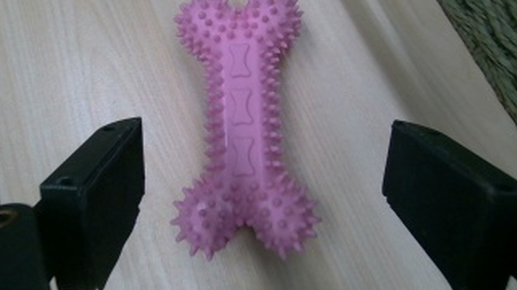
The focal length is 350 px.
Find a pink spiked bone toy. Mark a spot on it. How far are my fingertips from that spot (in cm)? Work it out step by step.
Where the fingertips would meet: at (257, 133), depth: about 11.2 cm
Pink spiked bone toy: at (245, 192), depth: about 13.6 cm
Ahead = object depth - fingertip depth = 13.6 - 11.2 = 2.4 cm
Right of the fingertips: about -0.3 cm
Down from the fingertips: about 2.5 cm
Straight-line distance = sqrt(ahead^2 + right^2 + down^2) = sqrt(2.4^2 + (-0.3)^2 + 2.5^2) = 3.5 cm
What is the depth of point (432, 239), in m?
0.08
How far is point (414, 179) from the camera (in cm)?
8.6
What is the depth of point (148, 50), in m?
0.19
